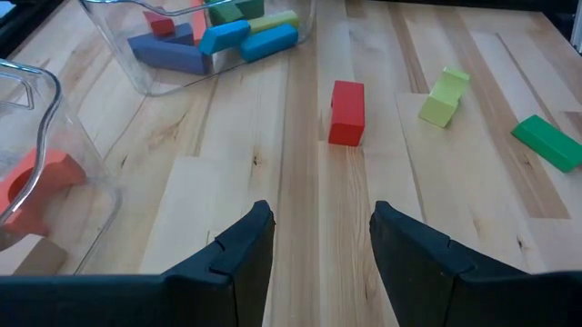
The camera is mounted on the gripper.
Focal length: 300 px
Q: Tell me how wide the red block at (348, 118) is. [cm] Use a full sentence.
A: The real width of the red block at (348, 118) is roughly 2.9 cm.
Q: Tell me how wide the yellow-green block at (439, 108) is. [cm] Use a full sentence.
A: The real width of the yellow-green block at (439, 108) is roughly 2.9 cm.
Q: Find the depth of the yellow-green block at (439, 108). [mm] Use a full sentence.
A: The camera sees the yellow-green block at (439, 108) at a depth of 297 mm.
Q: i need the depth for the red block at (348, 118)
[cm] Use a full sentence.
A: Relative to the camera, the red block at (348, 118) sits at a depth of 26.9 cm.
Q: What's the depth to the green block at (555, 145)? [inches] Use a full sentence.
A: Relative to the camera, the green block at (555, 145) sits at a depth of 11.1 in.
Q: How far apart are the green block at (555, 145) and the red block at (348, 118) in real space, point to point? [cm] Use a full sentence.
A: The actual distance between the green block at (555, 145) and the red block at (348, 118) is close to 20.5 cm.
